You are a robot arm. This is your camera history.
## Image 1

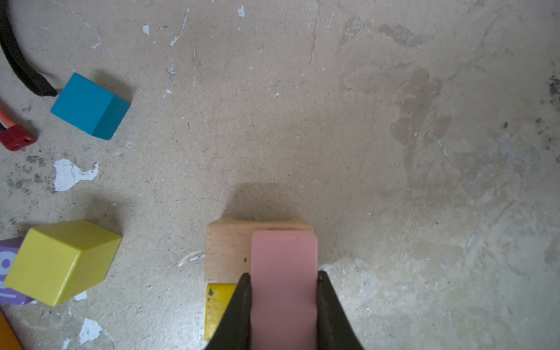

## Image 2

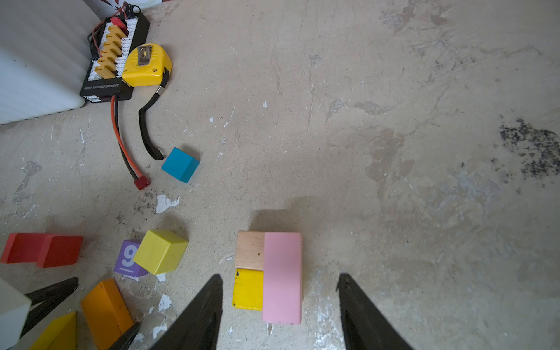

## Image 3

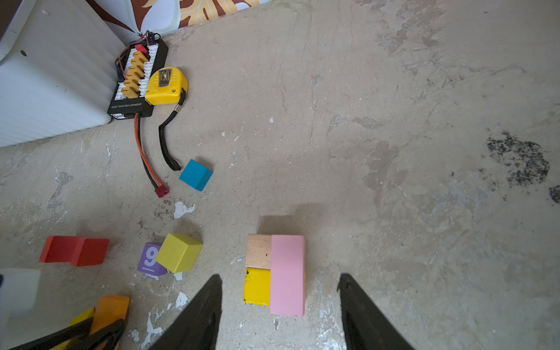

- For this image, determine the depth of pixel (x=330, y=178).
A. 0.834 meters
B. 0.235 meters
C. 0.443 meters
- B.
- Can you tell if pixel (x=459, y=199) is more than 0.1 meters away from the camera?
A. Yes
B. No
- A.
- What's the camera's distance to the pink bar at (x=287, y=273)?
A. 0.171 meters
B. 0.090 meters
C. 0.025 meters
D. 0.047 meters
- A.
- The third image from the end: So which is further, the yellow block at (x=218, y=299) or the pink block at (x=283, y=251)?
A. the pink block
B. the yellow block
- B.
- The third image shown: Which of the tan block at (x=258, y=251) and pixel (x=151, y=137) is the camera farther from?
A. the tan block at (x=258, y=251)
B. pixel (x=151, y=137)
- B.
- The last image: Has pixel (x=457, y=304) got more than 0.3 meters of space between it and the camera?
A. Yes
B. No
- B.
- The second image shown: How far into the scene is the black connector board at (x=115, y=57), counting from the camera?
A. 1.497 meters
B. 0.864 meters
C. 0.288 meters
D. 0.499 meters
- C.
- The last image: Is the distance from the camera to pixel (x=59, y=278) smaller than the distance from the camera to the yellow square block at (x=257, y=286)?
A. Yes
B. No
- B.
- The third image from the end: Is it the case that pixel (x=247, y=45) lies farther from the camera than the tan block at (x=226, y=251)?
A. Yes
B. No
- A.
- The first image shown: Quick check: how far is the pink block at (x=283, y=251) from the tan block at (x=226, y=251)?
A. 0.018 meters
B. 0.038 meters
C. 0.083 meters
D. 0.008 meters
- B.
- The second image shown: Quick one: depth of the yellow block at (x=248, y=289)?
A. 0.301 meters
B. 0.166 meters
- B.
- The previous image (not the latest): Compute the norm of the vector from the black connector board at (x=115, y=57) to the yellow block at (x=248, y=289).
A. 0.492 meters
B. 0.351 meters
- B.
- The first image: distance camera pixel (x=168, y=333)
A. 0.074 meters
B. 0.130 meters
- B.
